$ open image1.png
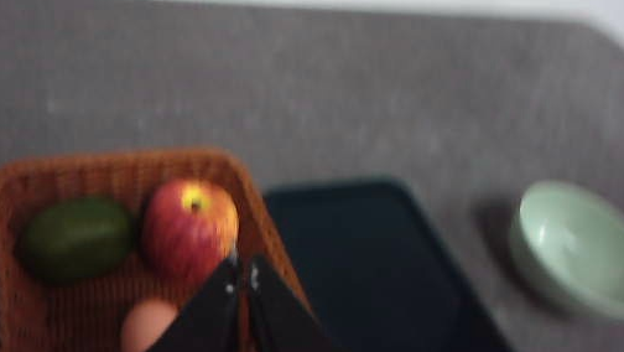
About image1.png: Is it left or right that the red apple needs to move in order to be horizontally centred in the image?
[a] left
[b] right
b
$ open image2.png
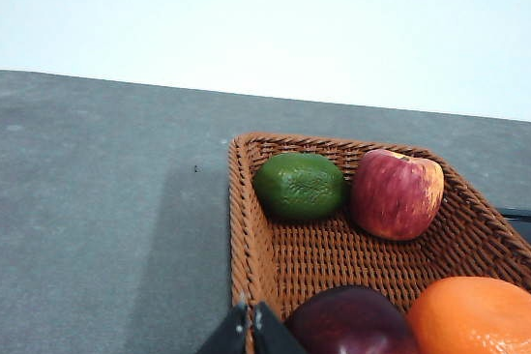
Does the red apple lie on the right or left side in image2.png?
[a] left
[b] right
b
